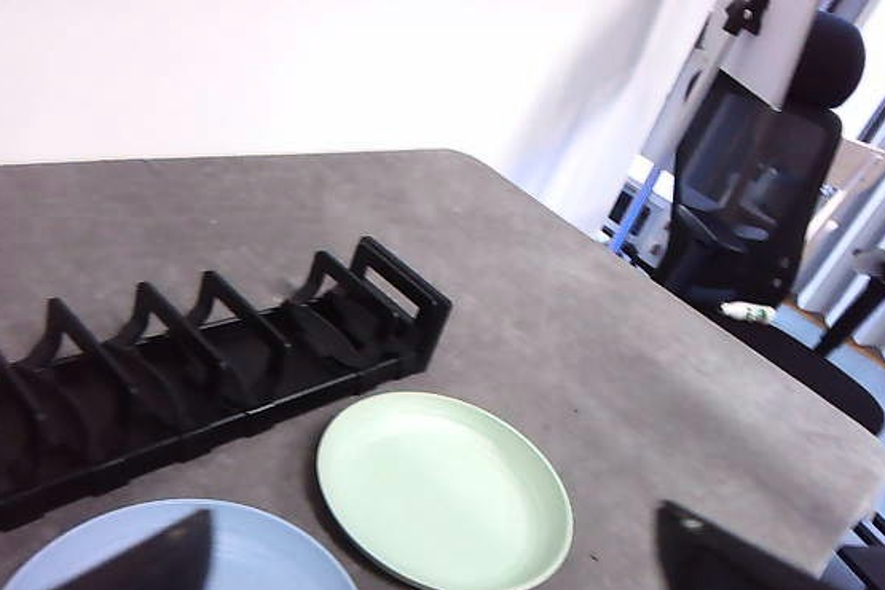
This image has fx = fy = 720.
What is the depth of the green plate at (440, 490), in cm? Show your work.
Physical size: about 20.2 cm
Edge pixels: (327, 428), (561, 562)
Size in pixels = sqrt((561 - 327)^2 + (562 - 428)^2) = 270 px
Distance from the camera = focal length * physical size / size in pixels = 720 * 20.2 / 270 = 53.9 cm
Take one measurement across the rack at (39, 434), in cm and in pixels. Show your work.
Physical size: about 13.2 cm
Edge pixels: (141, 282), (207, 452)
Size in pixels = sqrt((207 - 141)^2 + (452 - 282)^2) = 182 px
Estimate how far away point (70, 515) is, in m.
0.45
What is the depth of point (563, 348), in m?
0.81
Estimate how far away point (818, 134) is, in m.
1.86
